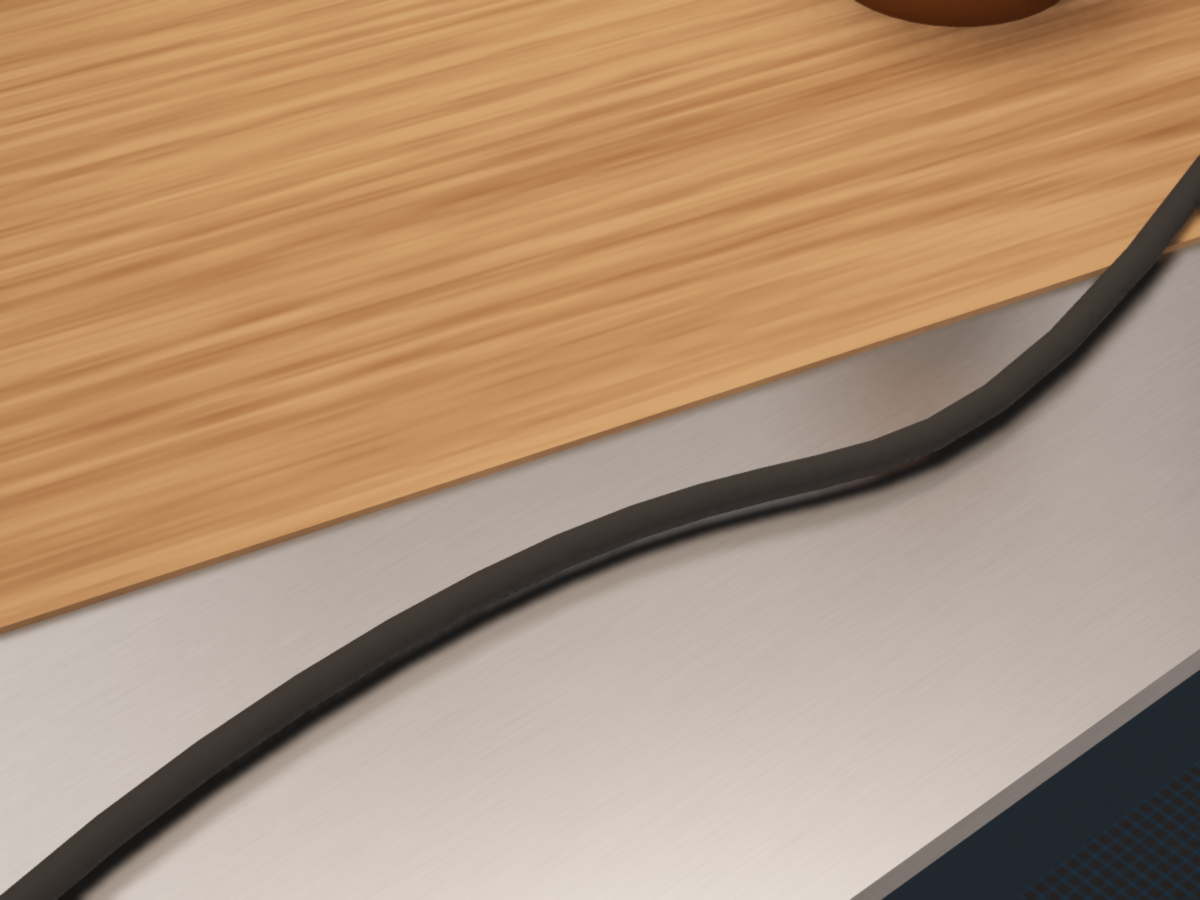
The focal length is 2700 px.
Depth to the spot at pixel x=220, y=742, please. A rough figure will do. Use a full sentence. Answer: The distance between the lens and the spot at pixel x=220, y=742 is 420 mm.
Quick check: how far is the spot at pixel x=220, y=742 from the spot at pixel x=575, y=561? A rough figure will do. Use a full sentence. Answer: The distance from the spot at pixel x=220, y=742 to the spot at pixel x=575, y=561 is 71 mm.
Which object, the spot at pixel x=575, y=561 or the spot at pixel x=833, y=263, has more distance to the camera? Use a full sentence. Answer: Between the spot at pixel x=575, y=561 and the spot at pixel x=833, y=263, the greater distance from the camera belongs to the spot at pixel x=833, y=263.
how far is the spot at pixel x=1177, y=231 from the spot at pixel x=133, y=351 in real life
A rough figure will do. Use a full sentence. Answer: Between the spot at pixel x=133, y=351 and the spot at pixel x=1177, y=231, the distance is 203 mm.
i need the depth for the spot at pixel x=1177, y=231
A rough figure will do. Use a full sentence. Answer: The distance from the camera to the spot at pixel x=1177, y=231 comes out to 528 mm.
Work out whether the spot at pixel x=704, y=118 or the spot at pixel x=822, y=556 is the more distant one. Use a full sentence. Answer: Out of the spot at pixel x=704, y=118 and the spot at pixel x=822, y=556, the one further from the camera is the spot at pixel x=704, y=118.
